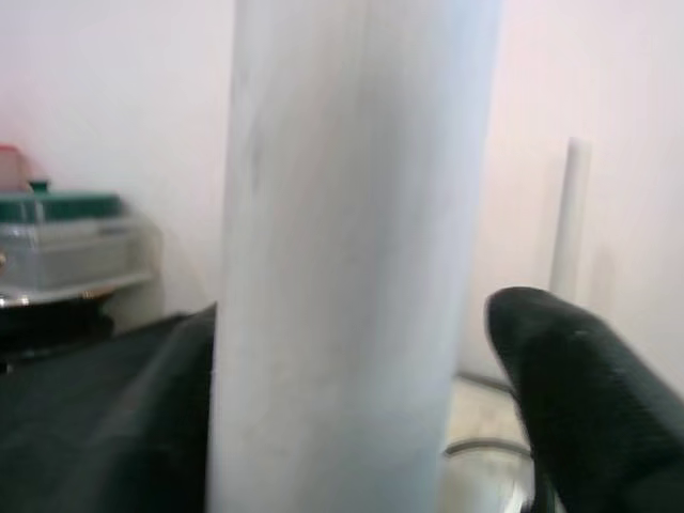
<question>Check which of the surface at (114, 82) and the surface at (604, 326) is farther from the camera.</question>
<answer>Out of the surface at (114, 82) and the surface at (604, 326), the one further from the camera is the surface at (114, 82).</answer>
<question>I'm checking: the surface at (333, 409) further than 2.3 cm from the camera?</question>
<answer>yep</answer>
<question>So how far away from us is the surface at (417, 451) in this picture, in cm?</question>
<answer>The camera's distance to the surface at (417, 451) comes out to 6.3 cm.</answer>
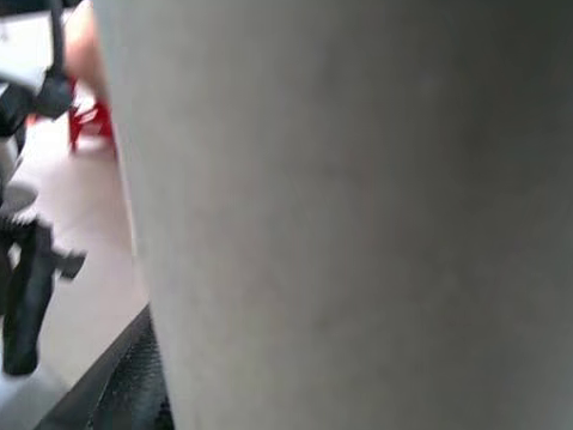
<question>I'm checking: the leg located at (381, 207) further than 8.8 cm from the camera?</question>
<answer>nope</answer>
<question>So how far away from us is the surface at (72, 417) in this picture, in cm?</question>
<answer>The camera's distance to the surface at (72, 417) comes out to 7.6 cm.</answer>
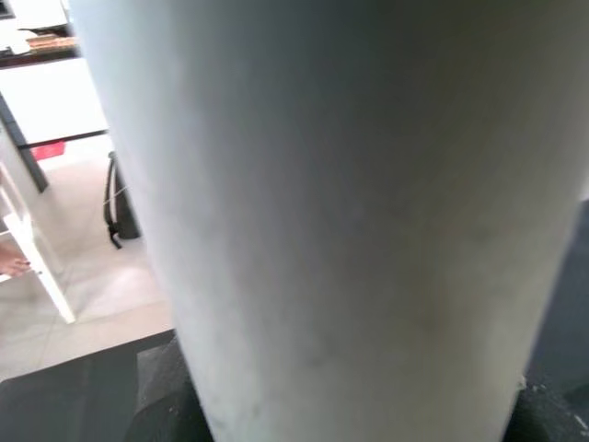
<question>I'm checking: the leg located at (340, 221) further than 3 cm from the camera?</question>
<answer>yep</answer>
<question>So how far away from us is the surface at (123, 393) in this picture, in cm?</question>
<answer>The camera's distance to the surface at (123, 393) comes out to 23.9 cm.</answer>
